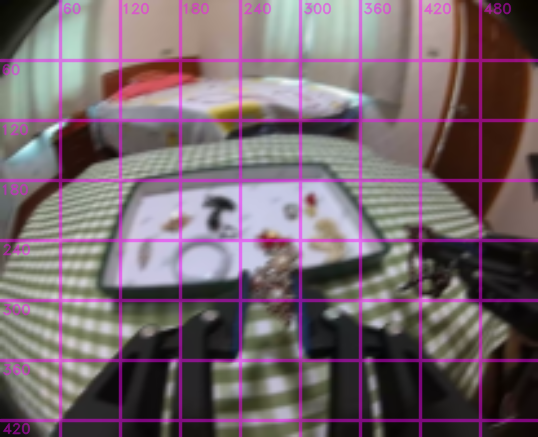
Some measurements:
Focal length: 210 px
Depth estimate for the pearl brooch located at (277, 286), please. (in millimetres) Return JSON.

{"estimate_mm": 118}

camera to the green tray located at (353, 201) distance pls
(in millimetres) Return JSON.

{"estimate_mm": 284}

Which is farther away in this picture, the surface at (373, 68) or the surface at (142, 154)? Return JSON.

{"estimate": "surface at (373, 68)"}

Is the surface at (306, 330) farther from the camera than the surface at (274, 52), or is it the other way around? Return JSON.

{"estimate": "surface at (274, 52)"}

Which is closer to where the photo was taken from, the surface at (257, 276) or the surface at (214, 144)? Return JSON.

{"estimate": "surface at (257, 276)"}

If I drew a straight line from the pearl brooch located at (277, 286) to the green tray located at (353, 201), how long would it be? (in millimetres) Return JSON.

{"estimate_mm": 215}

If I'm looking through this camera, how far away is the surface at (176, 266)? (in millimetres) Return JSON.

{"estimate_mm": 212}

